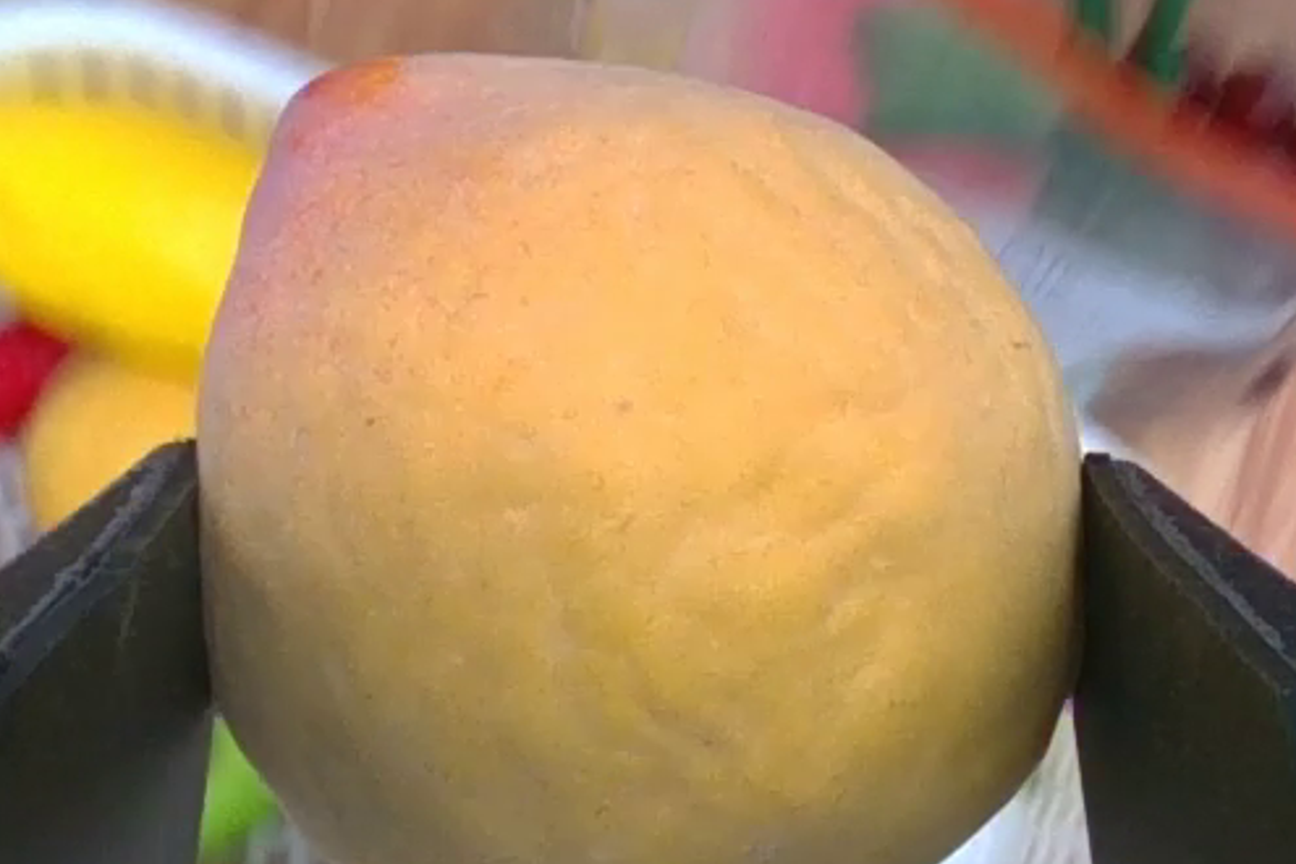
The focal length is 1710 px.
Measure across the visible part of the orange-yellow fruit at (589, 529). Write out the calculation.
Real size ≈ 6.8 cm
Endpoints: (201, 513), (1078, 550)
Size in the image = √((1078 - 201)² + (550 - 513)²) = 878 px
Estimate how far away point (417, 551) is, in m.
0.121
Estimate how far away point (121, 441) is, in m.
0.395
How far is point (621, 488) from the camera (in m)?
0.120
